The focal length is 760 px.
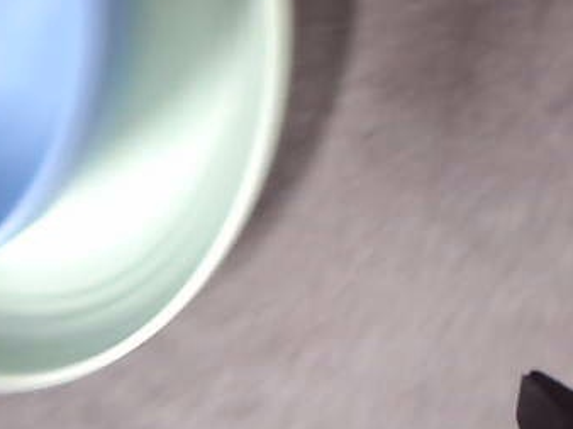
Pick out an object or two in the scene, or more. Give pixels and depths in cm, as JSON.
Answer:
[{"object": "plate", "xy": [192, 150], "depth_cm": 21.9}]

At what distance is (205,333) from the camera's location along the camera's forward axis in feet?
0.75

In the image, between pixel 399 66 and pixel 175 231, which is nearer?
pixel 399 66

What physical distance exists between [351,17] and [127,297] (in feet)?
0.34

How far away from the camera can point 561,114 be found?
0.627 ft

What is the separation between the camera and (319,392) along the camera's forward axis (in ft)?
0.72

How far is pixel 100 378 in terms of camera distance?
244 mm

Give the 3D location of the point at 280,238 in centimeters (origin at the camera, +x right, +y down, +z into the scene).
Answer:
(-0.2, 0.7, 21.8)

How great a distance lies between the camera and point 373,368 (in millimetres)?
215

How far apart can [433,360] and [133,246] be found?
0.09 meters

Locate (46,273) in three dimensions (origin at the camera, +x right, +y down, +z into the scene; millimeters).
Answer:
(-77, 19, 242)

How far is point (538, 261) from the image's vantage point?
0.20 meters

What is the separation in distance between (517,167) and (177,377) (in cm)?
11.7

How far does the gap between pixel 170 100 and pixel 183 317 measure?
66 millimetres

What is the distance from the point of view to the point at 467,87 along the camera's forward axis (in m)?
0.20

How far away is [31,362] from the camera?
0.23 meters
